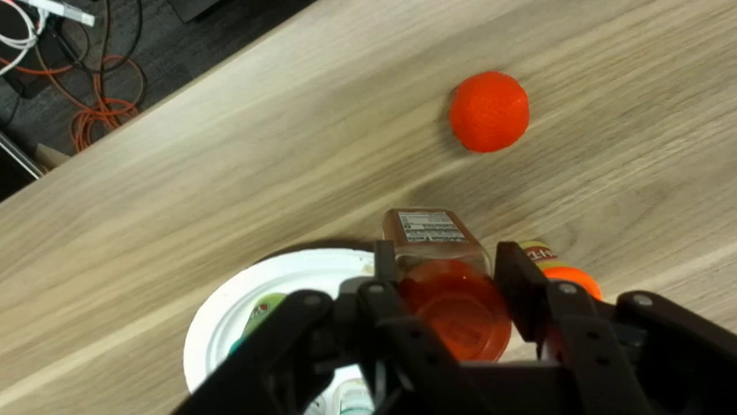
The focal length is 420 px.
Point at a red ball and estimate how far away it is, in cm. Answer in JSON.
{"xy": [490, 107], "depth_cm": 22.8}
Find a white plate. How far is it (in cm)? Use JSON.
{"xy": [311, 268], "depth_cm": 28.7}
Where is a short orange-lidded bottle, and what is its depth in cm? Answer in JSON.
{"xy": [449, 291], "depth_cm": 14.7}
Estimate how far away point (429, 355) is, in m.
0.090
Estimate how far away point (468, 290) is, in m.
0.147
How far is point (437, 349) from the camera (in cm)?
9.2
